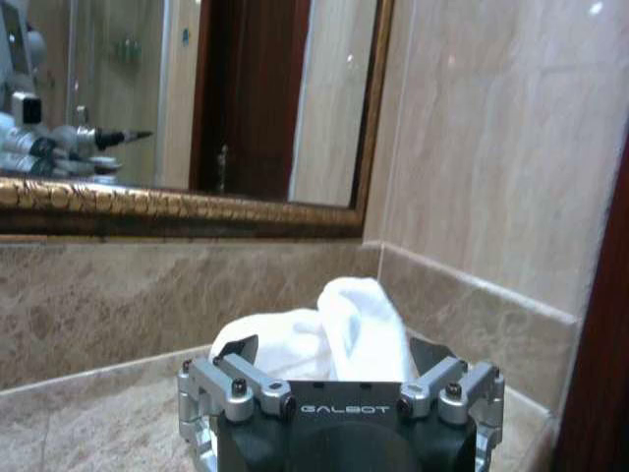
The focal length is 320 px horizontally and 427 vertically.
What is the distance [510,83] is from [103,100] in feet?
4.364

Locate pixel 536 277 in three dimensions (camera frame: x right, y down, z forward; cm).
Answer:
(35.8, 4.9, 52.2)

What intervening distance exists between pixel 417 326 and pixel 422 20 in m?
0.490

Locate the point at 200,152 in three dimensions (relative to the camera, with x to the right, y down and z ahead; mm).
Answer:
(-528, -285, 1419)

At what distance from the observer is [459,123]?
62.2 cm

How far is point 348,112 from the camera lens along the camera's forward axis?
32.59 inches

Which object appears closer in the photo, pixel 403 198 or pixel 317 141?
pixel 403 198

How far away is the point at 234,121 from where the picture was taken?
140.4 centimetres

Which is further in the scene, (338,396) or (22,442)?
(22,442)

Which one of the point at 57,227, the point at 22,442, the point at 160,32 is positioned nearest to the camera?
the point at 22,442

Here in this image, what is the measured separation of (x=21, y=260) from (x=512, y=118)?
71.3 cm

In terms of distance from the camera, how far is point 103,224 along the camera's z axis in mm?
377

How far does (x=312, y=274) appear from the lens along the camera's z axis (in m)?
0.596

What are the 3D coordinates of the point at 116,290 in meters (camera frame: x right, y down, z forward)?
(-0.252, 0.049, 0.396)

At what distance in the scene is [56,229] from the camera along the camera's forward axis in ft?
1.155

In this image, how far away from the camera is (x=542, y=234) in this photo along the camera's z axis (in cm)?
51.9

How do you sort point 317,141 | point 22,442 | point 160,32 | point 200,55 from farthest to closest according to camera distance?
1. point 160,32
2. point 200,55
3. point 317,141
4. point 22,442

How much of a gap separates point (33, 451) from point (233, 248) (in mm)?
273

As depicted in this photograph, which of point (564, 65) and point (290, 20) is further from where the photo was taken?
point (290, 20)

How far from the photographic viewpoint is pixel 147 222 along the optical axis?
1.327 feet

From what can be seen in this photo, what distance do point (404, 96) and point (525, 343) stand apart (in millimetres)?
438

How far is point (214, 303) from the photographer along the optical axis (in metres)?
0.482

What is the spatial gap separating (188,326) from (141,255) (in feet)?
0.337
